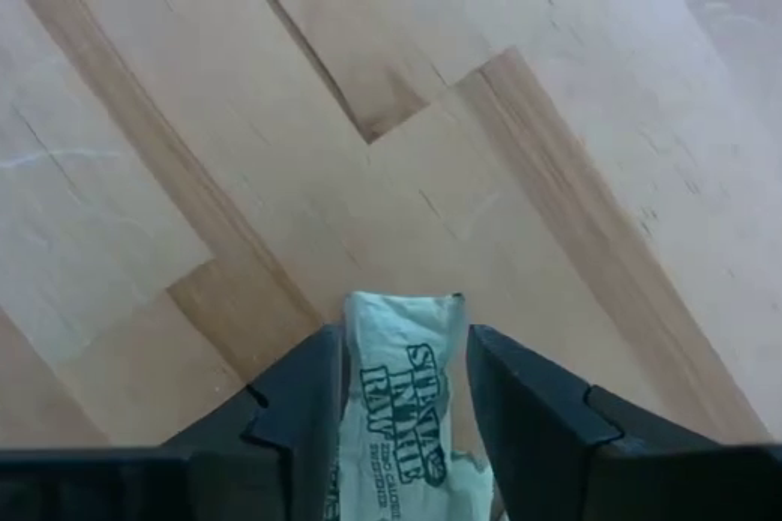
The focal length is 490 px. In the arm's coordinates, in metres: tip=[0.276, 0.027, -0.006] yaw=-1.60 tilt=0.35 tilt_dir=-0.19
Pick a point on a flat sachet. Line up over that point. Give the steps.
Flat sachet: at (403, 382)
Going straight down, the gripper lands at: (416, 351)
Gap right in the image ≈ -0.004 m
Gap up in the image ≈ -0.006 m
Image right, in the arm's axes = (cos(yaw), sin(yaw)) = (cos(-1.60), sin(-1.60)) = (-0.029, -1.000)
Image up, in the arm's axes = (-sin(yaw), cos(yaw)) = (1.000, -0.029)
Move = gap right × image right + gap up × image up = -0.004 × (-0.029, -1.000) + (-0.006) × (1.000, -0.029) = (-0.006, 0.004) m
Goal = tip + move = (0.276, 0.027) + (-0.006, 0.004) = (0.270, 0.031) m
Distance to move = √((-0.006)² + 0.004²) = 0.007 m
Already lined up (within 0.02 m)? 0.007 < 0.02, so yes
